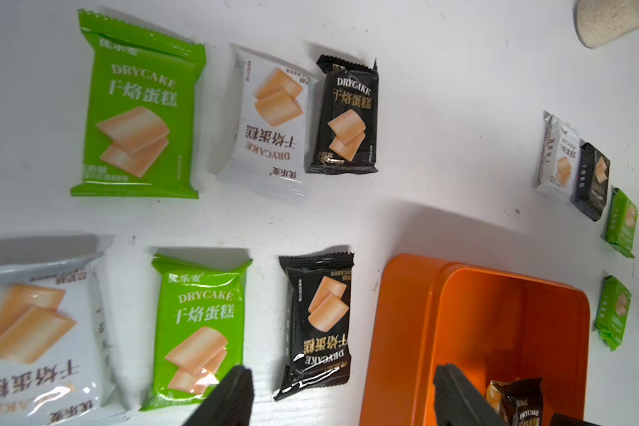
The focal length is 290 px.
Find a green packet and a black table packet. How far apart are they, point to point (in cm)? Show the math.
Green packet: pixel (612, 313), depth ~ 37.1 cm
Black table packet: pixel (316, 321), depth ~ 18.8 cm
Gap across the image ~ 36.3 cm
Depth gap = 37.1 - 18.8 = 18.3 cm
Total distance = sqrt(gap across the image**2 + depth gap**2) = sqrt(36.3**2 + 18.3**2) = 40.7 cm
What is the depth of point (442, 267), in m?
0.188
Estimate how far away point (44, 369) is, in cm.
12.9
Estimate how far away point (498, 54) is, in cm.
30.0
